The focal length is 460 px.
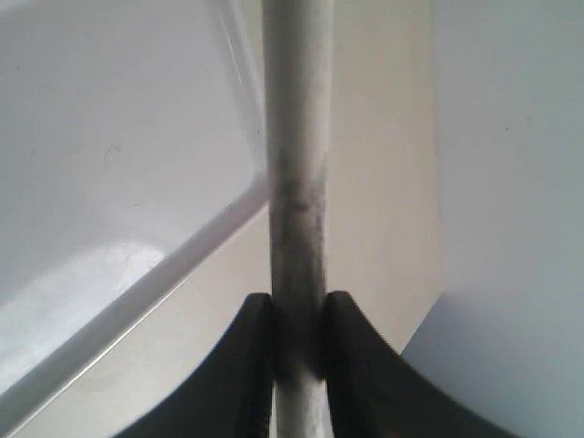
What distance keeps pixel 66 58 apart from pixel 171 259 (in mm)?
139

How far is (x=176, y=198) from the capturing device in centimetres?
29.7

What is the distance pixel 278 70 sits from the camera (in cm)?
8.4

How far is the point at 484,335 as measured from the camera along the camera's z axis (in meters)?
0.663

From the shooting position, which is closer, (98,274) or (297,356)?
(297,356)

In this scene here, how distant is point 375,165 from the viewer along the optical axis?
0.489 metres

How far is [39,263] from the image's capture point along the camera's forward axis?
242mm

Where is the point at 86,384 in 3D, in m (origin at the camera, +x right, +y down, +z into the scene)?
(-0.127, 0.102, 0.292)

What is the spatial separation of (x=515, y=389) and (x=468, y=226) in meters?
0.287

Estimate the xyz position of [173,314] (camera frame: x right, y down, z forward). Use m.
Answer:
(-0.084, 0.068, 0.331)

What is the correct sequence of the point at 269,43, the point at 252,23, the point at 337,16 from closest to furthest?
the point at 269,43, the point at 252,23, the point at 337,16

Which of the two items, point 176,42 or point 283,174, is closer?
point 283,174

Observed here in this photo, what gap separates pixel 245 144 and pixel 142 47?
101 millimetres

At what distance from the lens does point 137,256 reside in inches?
11.29

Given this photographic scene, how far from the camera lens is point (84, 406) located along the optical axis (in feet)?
0.976

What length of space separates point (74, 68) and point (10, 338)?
5.62 inches

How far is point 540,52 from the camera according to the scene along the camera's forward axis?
364 mm

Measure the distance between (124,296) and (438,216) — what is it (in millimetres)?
434

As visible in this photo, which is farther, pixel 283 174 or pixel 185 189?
pixel 185 189

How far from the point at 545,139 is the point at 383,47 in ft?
0.551

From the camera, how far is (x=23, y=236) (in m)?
0.232

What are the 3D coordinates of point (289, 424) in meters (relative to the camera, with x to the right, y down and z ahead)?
(-0.001, 0.050, 0.116)

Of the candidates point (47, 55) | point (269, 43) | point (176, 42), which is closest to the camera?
point (269, 43)
